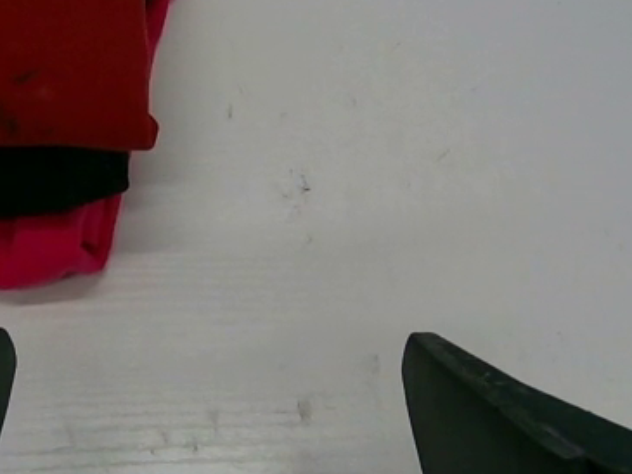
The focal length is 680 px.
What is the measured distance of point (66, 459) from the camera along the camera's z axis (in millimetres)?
201

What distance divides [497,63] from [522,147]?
44 mm

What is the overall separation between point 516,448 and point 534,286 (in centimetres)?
17.1

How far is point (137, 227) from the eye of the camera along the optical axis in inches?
9.51

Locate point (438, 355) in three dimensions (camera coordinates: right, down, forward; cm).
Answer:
(2.3, 2.3, 13.2)

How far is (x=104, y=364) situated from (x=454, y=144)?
0.163 m

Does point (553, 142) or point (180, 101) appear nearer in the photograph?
point (180, 101)

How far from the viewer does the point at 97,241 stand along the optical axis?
0.227 m

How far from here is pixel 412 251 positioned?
0.845 feet

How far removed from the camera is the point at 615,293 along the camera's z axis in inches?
10.43

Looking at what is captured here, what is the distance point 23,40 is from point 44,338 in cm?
9.7

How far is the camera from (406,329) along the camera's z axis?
24.2cm

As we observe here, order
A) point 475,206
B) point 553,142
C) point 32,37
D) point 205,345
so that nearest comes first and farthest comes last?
1. point 32,37
2. point 205,345
3. point 475,206
4. point 553,142

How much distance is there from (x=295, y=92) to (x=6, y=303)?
0.464 feet

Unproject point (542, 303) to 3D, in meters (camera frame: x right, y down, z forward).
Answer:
(0.082, 0.025, 0.257)

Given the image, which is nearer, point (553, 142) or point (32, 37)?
point (32, 37)

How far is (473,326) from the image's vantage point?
0.248 m

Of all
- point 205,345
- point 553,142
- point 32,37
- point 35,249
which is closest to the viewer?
point 32,37

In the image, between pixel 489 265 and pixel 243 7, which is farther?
pixel 243 7

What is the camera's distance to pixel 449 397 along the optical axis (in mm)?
124

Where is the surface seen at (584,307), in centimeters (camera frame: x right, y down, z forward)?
(9.8, 2.6, 26.0)

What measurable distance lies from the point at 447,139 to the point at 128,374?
0.158 metres

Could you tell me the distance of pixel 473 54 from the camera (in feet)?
1.015
